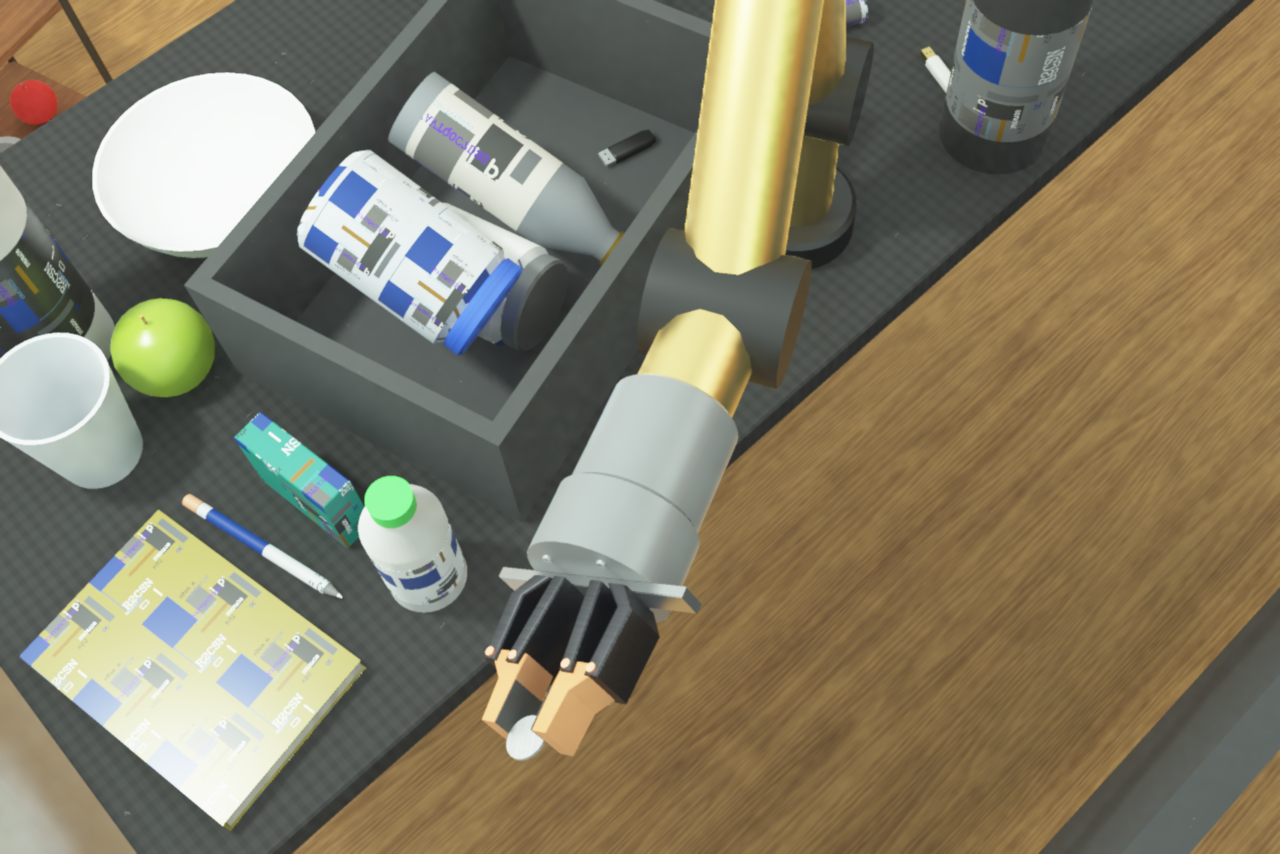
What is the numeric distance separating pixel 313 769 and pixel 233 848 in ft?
0.224

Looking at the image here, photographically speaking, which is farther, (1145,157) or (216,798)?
(1145,157)

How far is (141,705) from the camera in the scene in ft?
2.959

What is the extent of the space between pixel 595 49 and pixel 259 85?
27.6 centimetres

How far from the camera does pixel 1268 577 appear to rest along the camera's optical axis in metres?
1.661

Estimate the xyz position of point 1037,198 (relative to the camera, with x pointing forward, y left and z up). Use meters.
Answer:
(1.944, -0.571, 0.328)

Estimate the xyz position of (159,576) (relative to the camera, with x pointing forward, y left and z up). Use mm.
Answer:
(945, 335, -104)

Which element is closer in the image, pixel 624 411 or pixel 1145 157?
pixel 624 411

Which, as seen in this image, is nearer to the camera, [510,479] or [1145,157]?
[510,479]

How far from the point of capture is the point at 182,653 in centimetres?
91.8

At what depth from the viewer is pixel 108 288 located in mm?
1084

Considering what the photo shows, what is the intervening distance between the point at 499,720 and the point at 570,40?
2.195 ft

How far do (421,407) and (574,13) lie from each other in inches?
15.14

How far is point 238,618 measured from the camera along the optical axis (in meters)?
0.928

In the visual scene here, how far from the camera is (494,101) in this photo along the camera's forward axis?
3.776 feet

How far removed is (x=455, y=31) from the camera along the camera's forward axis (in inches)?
42.46

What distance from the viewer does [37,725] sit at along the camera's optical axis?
1115 mm
